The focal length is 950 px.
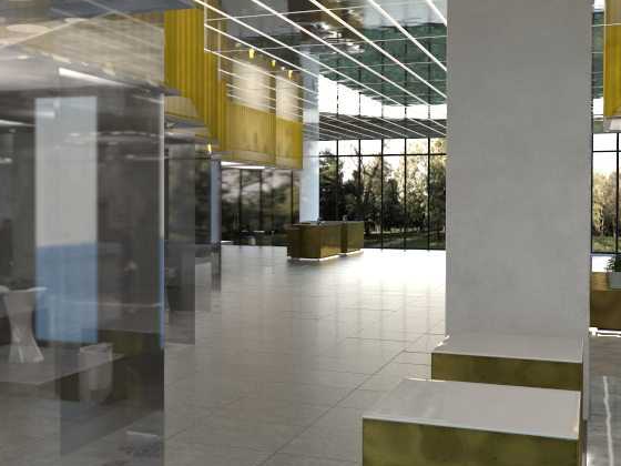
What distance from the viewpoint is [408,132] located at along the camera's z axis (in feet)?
157

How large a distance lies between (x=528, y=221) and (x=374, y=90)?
18.2 meters

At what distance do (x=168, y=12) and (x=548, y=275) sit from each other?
551cm

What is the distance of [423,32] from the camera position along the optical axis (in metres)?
19.4

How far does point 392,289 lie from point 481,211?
16.4m

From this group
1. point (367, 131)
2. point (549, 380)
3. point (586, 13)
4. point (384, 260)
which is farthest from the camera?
point (367, 131)

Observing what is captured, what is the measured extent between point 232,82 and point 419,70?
5220mm

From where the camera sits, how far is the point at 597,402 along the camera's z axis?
13.0 metres

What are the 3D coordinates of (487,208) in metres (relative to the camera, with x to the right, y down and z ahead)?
(2.10, -0.31, 12.14)

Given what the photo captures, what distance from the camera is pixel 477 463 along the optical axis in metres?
6.21

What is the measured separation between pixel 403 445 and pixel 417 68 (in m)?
19.2

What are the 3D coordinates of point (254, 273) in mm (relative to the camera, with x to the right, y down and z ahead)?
(-2018, 1417, 33503)

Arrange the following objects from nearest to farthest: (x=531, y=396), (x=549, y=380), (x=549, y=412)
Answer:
(x=549, y=412) < (x=531, y=396) < (x=549, y=380)

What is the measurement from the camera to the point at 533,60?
39.2 ft

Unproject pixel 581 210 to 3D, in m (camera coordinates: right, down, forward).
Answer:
(3.10, -0.27, 11.87)

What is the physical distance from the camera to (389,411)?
258 inches

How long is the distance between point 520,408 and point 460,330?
5.48 m

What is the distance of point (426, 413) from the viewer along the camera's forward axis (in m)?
6.55

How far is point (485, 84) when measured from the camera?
39.7 ft

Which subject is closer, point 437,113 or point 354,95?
point 354,95

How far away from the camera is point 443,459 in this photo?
6269 mm

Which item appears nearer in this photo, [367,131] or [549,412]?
[549,412]

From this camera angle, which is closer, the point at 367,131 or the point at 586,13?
the point at 586,13
